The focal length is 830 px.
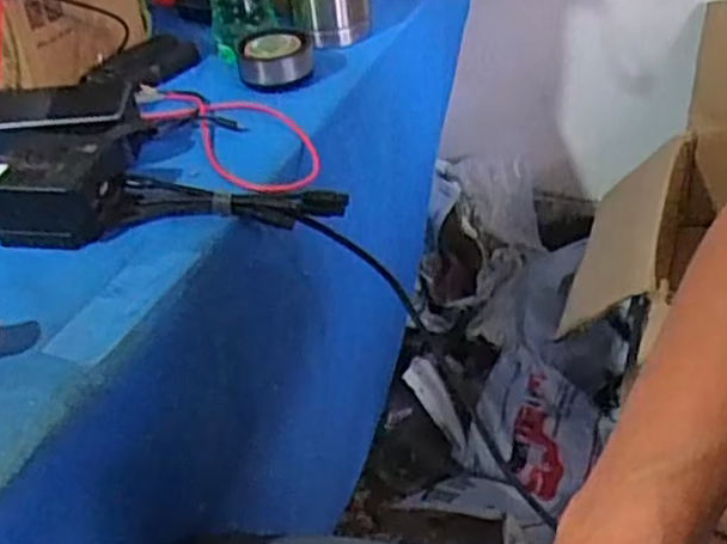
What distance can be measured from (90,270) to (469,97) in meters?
0.681

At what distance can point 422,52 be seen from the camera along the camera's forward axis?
0.922m

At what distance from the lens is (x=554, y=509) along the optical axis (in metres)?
1.068

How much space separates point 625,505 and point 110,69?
58.9 centimetres

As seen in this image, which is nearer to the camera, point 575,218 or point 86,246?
point 86,246

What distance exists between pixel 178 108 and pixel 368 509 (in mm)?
592

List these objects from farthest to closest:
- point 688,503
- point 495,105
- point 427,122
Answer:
point 495,105 > point 427,122 > point 688,503

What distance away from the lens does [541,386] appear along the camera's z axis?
1.080 meters

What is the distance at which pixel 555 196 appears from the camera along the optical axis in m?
1.176

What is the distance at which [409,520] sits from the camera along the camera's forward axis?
3.464 feet

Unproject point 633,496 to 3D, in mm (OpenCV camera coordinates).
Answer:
(110, 92, 339)

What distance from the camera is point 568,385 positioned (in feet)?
3.535

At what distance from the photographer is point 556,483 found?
3.592 ft

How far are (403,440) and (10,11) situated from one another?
72.3cm

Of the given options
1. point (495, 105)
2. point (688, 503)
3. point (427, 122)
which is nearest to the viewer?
point (688, 503)

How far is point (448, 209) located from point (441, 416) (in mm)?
289

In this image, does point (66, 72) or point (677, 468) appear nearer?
point (677, 468)

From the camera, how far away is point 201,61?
0.780 m

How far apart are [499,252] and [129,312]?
2.326 ft

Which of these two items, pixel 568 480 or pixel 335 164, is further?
pixel 568 480

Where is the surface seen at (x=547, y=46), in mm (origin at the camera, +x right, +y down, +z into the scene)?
(227, -280, 1041)

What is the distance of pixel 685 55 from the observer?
1016mm

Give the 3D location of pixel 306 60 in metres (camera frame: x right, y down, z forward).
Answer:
(-0.051, -0.188, 0.743)
